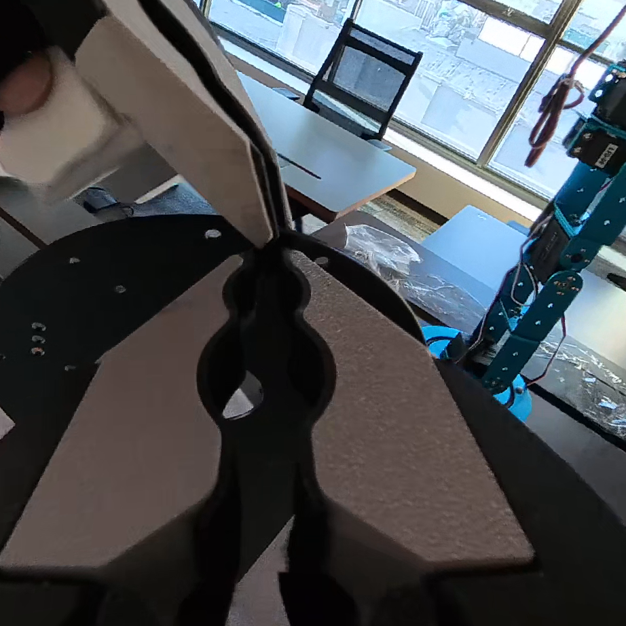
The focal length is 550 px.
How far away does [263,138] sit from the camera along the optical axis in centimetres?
15.2

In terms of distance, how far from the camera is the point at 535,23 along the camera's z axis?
319.9 centimetres

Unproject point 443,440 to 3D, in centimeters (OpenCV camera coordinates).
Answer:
(1.9, 1.9, 8.2)

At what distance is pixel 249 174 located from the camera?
137 mm

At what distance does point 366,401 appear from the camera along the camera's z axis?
8.8cm

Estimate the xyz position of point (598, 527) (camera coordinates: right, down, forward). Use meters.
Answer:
(0.035, 0.027, 0.071)

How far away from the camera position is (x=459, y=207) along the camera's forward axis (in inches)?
140.06

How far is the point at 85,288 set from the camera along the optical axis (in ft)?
0.530

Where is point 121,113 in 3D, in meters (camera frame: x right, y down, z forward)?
(-0.050, -0.051, 0.136)

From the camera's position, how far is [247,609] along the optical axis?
344 mm

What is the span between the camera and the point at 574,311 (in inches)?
70.80

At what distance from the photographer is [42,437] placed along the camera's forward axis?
7.9cm
